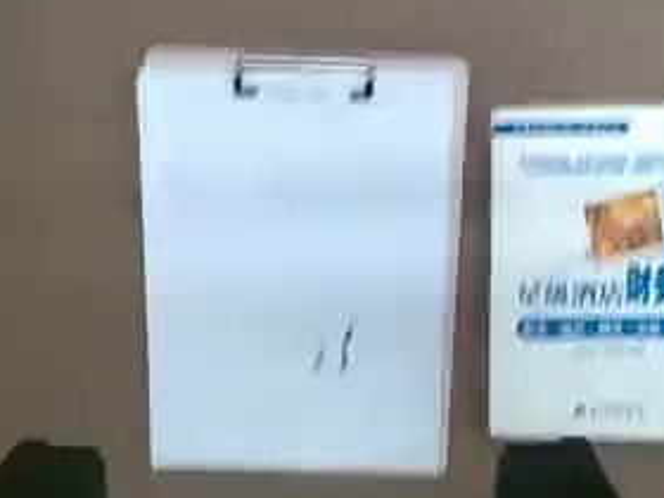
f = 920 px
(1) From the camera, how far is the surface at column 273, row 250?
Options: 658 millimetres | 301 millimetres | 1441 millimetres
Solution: 658 millimetres
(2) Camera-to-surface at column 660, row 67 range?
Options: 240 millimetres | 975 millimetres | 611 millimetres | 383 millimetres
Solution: 611 millimetres
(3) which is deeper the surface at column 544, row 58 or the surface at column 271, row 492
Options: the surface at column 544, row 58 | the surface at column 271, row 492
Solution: the surface at column 271, row 492
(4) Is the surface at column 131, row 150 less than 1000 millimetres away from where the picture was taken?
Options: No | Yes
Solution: Yes
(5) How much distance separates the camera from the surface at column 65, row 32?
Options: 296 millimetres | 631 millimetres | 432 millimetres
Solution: 631 millimetres
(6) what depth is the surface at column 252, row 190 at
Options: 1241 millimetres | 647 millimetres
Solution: 647 millimetres
